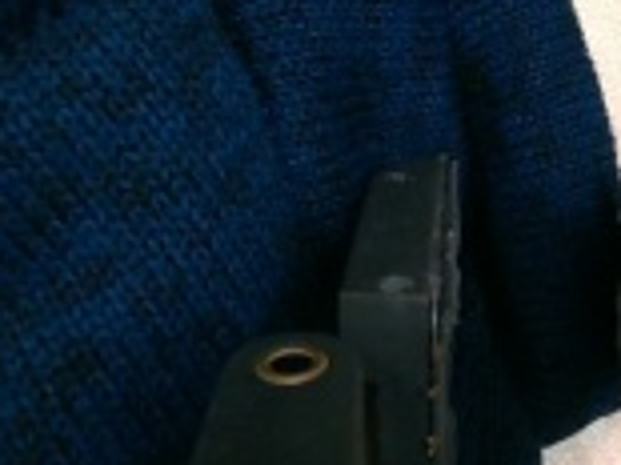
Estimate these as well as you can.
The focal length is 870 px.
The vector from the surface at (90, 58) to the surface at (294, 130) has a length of 0.026m.
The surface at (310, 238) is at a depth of 0.090m.
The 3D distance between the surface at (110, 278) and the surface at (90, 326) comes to 0.005m.
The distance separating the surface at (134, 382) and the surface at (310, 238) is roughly 0.021m.
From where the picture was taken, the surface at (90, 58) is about 0.099m away.
